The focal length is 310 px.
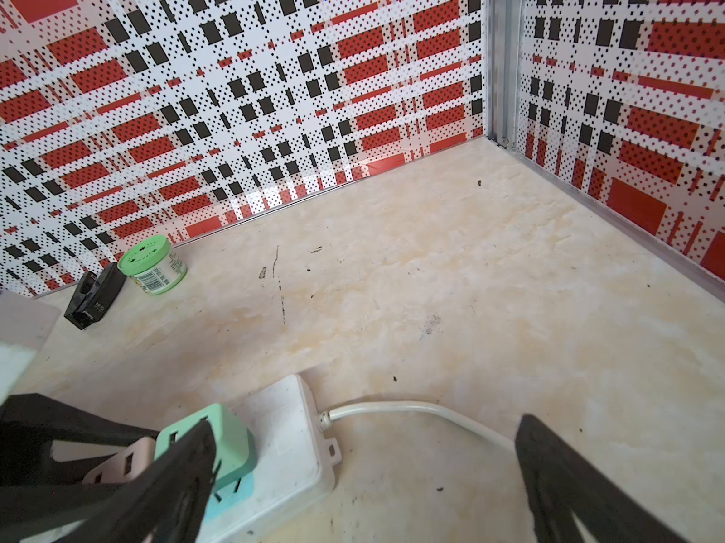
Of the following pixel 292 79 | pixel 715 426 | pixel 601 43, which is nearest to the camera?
pixel 715 426

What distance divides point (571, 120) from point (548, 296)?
0.269 metres

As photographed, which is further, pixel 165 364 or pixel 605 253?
pixel 165 364

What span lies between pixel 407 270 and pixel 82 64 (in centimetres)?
50.3

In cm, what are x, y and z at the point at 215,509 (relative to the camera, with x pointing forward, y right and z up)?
(19.0, -9.0, -13.7)

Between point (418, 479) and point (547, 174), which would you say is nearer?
point (418, 479)

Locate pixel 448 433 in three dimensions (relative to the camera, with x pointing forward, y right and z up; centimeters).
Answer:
(21.2, 5.9, -10.4)

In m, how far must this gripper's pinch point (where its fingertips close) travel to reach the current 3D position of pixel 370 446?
0.142

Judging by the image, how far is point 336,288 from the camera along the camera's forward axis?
34.1 centimetres

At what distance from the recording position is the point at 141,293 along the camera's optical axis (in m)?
0.445

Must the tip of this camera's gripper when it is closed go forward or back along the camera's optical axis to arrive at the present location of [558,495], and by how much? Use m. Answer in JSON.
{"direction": "back", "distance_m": 0.018}

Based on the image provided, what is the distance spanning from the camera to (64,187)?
19.30 inches

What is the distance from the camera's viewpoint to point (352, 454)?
0.219m

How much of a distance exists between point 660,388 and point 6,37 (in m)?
0.739

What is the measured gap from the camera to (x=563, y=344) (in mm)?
232

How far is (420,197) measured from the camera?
0.422 meters

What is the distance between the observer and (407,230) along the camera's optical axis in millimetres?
380

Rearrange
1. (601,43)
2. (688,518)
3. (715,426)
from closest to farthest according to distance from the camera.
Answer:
(688,518) < (715,426) < (601,43)

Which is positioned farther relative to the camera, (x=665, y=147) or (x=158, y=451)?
(x=665, y=147)

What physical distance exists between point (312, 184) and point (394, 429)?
44.4cm

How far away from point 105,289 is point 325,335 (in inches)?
14.65

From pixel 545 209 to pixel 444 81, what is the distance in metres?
0.279

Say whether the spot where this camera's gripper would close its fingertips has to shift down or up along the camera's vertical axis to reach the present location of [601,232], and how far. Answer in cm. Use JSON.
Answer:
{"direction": "up", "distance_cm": 8.4}

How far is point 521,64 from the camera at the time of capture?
45.3cm

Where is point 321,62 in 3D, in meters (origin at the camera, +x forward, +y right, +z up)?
(0.453, -0.061, 0.297)

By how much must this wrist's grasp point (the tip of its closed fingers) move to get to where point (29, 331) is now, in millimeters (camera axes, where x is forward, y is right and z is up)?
(23, -128, 27)

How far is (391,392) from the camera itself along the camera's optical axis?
0.796 feet
